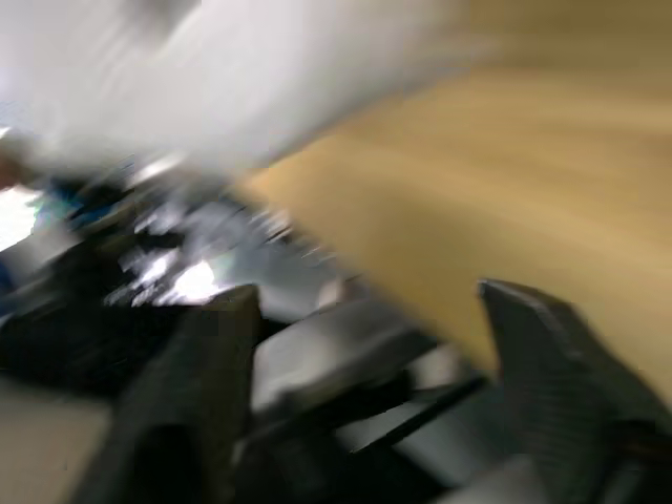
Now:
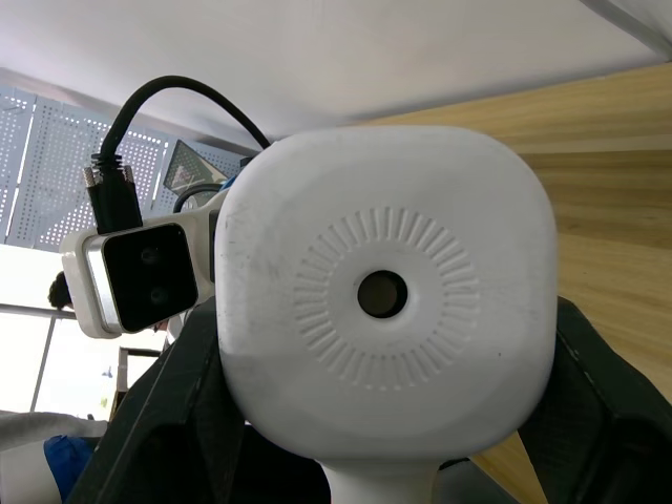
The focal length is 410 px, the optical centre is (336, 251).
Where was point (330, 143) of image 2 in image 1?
moved
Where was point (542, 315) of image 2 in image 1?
moved
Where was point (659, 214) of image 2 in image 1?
[557, 43]
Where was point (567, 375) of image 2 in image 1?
on the gripper
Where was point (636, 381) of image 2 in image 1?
on the gripper
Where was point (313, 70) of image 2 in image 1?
out of view
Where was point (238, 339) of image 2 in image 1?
moved
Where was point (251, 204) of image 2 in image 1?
moved
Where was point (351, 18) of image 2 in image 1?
out of view
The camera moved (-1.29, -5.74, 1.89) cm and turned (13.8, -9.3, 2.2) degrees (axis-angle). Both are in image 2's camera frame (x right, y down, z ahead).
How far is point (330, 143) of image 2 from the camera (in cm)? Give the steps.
Match in image 1: it moved, so can't triangulate
Estimated depth ≈ 7.1 cm
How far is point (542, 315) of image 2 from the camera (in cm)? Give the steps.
Match in image 1: it moved, so can't triangulate
Estimated depth ≈ 6.9 cm
